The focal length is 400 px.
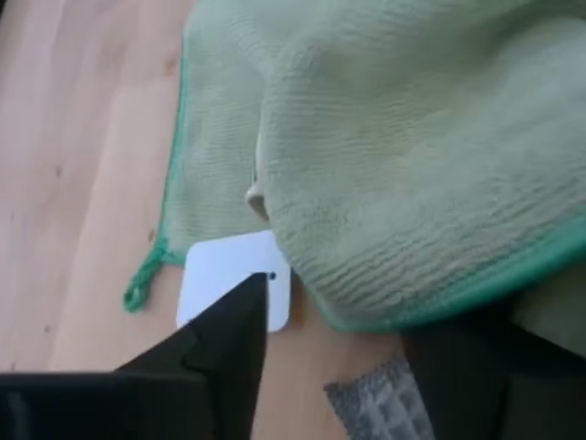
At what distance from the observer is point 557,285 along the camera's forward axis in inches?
3.28

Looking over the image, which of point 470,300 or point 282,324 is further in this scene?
point 282,324

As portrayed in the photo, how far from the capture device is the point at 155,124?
197 millimetres

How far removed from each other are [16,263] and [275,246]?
18.7cm

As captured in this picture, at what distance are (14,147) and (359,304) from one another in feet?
0.949

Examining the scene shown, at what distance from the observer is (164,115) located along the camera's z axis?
0.195 m

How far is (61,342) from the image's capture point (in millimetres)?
194

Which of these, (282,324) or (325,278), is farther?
(282,324)

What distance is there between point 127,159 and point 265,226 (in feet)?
0.330

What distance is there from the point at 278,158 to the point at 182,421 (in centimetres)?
7.4

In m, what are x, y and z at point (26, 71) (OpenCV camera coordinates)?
(-0.200, -0.111, 0.296)

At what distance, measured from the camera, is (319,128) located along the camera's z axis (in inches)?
4.25

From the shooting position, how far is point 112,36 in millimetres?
241

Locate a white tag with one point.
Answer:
(233, 281)

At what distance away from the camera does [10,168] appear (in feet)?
0.887

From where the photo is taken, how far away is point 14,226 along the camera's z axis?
0.247 m

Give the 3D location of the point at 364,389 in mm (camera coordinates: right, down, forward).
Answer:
(21, 49, 113)

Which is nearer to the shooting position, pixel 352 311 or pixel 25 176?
pixel 352 311
